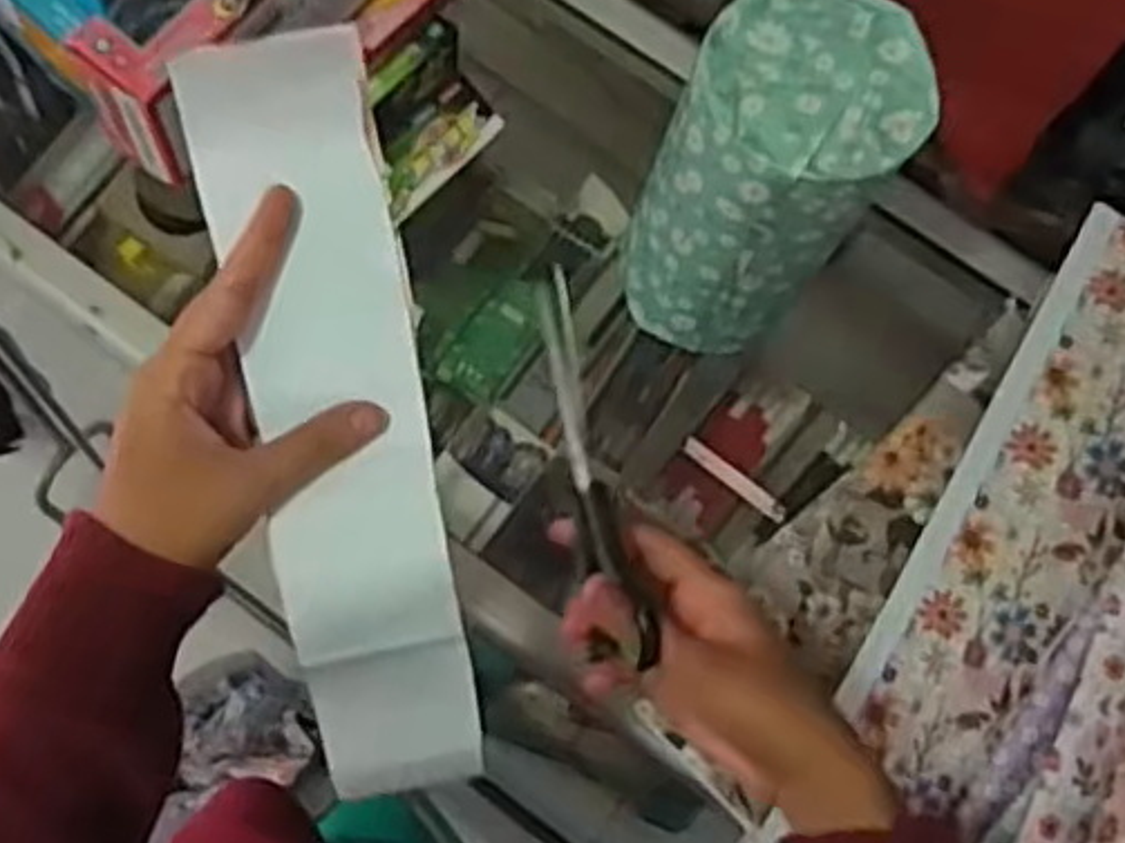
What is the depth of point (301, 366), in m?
0.428
